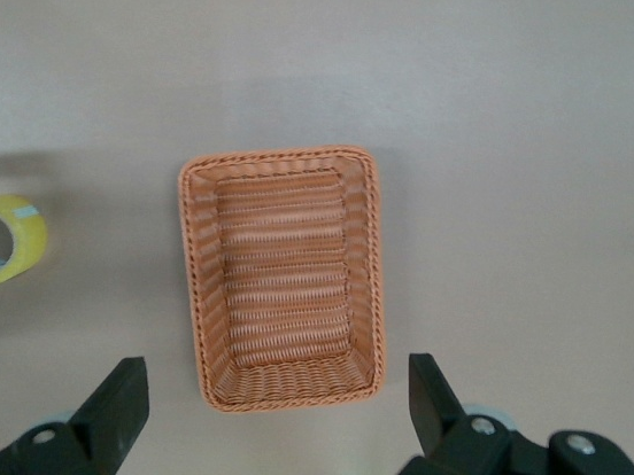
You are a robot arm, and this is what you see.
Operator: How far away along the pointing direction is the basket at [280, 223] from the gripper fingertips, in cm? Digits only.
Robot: 43.5
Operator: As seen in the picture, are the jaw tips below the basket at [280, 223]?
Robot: yes
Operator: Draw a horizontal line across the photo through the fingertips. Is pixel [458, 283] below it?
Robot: no
